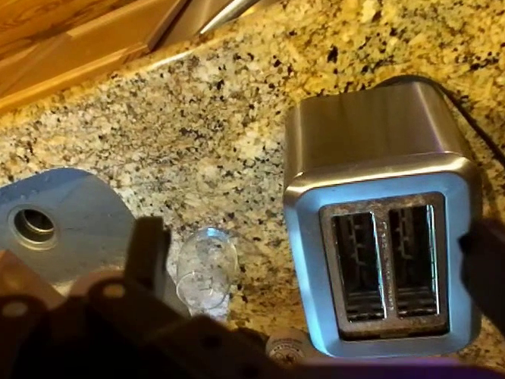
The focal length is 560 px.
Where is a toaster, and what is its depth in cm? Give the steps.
Position in the image: (383, 199)
Edge pixels: (285, 221), (479, 213)
Apparent size = sqrt((479 - 285)^2 + (221 - 213)^2) = 194 px
Physical size: about 18.2 cm
Distance from the camera = focal length * physical size / apparent size = 560 * 18.2 / 194 = 52.5 cm
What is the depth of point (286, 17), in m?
0.651
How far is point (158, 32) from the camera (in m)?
1.010
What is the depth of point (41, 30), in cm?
175.1
